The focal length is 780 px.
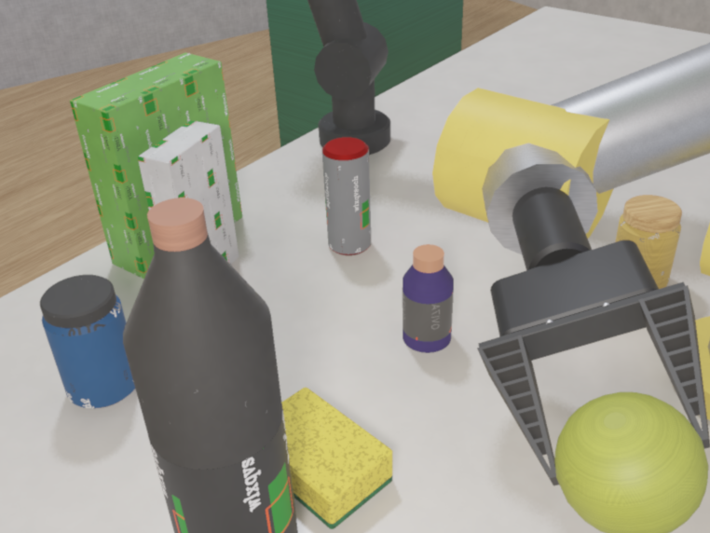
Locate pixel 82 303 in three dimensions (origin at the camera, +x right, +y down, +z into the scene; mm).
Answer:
(-241, 32, 686)

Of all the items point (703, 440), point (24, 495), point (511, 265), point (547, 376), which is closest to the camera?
point (703, 440)

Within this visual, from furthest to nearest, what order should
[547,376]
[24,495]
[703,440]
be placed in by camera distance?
[547,376]
[24,495]
[703,440]

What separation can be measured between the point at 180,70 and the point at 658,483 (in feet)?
2.32

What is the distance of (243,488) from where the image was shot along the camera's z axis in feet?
1.61

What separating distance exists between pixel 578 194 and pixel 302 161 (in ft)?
2.08

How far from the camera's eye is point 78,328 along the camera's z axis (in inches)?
26.86

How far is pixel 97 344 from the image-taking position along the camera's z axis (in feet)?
2.27

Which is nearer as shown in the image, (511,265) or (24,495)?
(24,495)

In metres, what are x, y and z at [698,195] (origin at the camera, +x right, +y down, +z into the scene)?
(0.450, -0.093, 1.024)

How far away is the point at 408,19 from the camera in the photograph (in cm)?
259.7

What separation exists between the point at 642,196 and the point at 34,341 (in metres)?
0.67

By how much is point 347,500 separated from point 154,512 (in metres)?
0.16

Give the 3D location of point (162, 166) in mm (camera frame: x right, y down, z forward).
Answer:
(-193, -101, 783)

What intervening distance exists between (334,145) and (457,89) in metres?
0.53

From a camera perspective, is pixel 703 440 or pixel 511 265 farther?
pixel 511 265

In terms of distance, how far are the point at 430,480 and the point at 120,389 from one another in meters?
0.30

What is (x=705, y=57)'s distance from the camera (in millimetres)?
578

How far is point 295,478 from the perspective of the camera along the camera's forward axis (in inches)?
24.55

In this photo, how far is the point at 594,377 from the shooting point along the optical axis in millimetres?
749

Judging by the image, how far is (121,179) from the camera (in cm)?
83.5

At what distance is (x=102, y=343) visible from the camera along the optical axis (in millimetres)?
696
